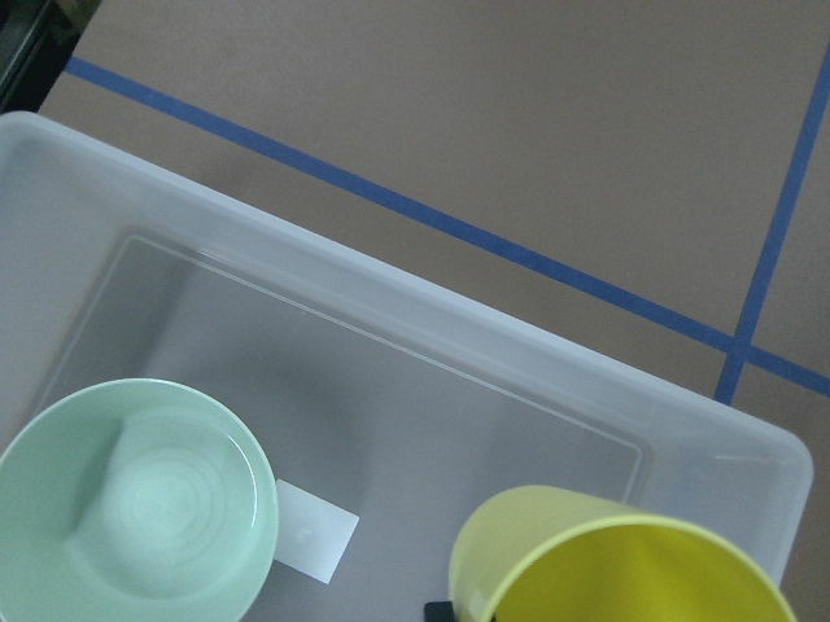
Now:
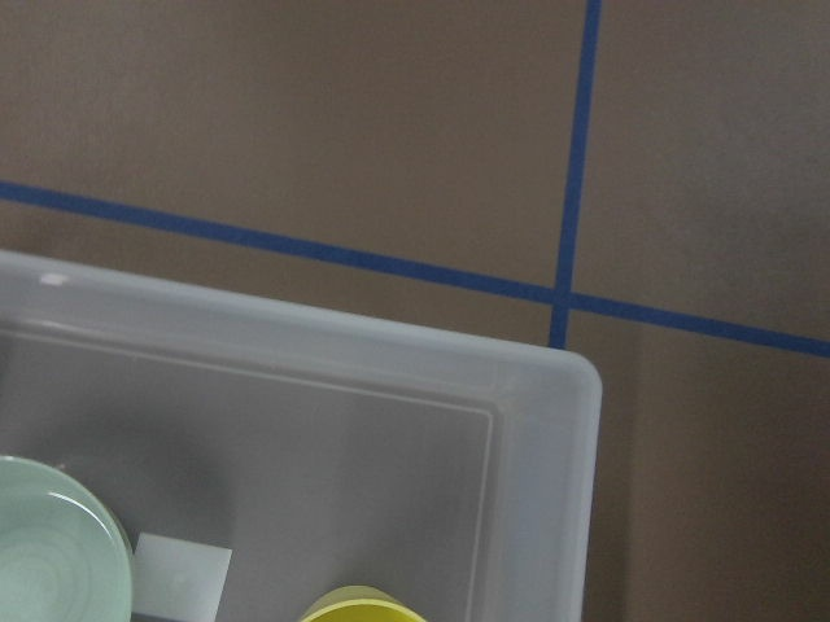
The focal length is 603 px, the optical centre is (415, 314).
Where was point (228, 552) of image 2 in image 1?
[355, 519]
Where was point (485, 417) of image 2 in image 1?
[631, 453]
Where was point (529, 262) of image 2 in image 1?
[712, 302]
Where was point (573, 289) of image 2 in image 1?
[754, 343]
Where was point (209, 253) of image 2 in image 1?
[391, 224]
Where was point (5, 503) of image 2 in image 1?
[162, 421]
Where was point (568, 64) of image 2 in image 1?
[801, 97]
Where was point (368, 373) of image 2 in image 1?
[522, 380]
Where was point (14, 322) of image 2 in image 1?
[201, 252]
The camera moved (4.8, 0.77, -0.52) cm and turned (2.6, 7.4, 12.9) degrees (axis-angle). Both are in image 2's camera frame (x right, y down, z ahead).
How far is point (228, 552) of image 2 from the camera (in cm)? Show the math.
Same point in image 1: (355, 519)
Lens distortion: small
With the camera's turn undone = (355, 519) rotated by (-2.6, -7.4, -12.9) degrees = (326, 571)
Parallax in x = 326 - 228 = 98 px
Pixels from centre = 326 - 415 = -89 px
Depth = (focal length * move right - pixels from centre * move ahead) / parallax = (603 * 4.8 - (-89) * (-0.52)) / 98 = (2894.4 - 46.28) / 98 = 2848.12 / 98 = 29.1 cm
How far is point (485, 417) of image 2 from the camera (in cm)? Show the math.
Same point in image 1: (631, 453)
Lens distortion: small
With the camera's turn undone = (631, 453) rotated by (-2.6, -7.4, -12.9) degrees = (576, 434)
Parallax in x = 576 - 485 = 91 px
Pixels from centre = 576 - 415 = 161 px
Depth = (focal length * move right - pixels from centre * move ahead) / parallax = (603 * 4.8 - 161 * (-0.52)) / 91 = (2894.4 - (-83.72)) / 91 = 2978.12 / 91 = 32.7 cm
